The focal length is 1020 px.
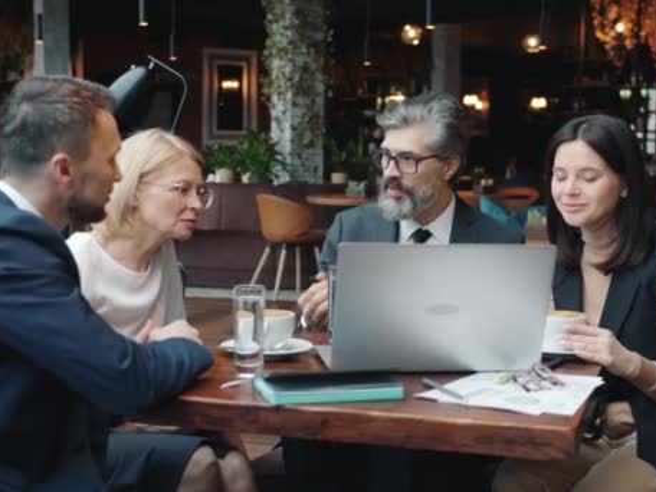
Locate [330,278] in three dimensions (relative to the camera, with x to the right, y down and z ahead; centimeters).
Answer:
(0, 7, 210)

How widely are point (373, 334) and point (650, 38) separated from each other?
12413mm

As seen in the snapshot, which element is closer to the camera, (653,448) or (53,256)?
(53,256)

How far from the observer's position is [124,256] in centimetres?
247

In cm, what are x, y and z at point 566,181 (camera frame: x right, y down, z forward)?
(55, -15, 233)

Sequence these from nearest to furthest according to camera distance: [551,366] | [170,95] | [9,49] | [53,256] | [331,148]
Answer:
[53,256] → [551,366] → [331,148] → [9,49] → [170,95]

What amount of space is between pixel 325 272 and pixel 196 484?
59 cm

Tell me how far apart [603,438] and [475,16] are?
44.5 ft

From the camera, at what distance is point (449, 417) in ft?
5.42

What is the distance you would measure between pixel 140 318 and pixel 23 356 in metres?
0.80

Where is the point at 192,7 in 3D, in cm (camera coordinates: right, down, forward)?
(-210, -369, 1587)

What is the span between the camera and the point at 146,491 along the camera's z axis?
2.16 meters

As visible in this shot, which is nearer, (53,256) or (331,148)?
(53,256)

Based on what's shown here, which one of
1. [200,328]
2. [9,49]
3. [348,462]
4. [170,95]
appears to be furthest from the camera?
[170,95]

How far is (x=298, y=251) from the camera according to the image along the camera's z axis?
8664 mm

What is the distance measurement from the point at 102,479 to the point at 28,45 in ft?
46.0

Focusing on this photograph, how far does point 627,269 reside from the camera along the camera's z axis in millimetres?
2315

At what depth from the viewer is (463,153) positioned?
2.87 meters

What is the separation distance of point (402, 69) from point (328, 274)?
15.9 metres

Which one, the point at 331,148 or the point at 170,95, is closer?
the point at 331,148

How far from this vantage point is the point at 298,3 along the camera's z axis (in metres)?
9.65

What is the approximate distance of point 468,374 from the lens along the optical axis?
1.96 metres

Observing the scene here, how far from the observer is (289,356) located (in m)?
2.14
